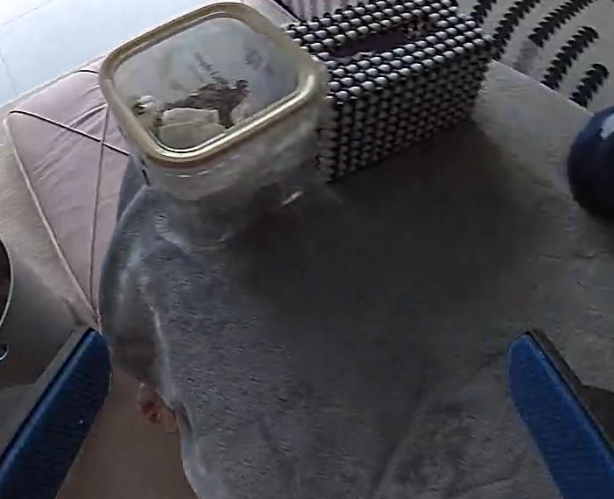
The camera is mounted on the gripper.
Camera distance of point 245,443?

Point 245,443 appears at a camera distance of 388 mm.

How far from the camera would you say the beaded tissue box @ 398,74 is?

From the viewpoint of this photo, the beaded tissue box @ 398,74 is 434 mm away.

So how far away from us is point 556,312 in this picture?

Point 556,312 lies at roughly 439 mm from the camera.

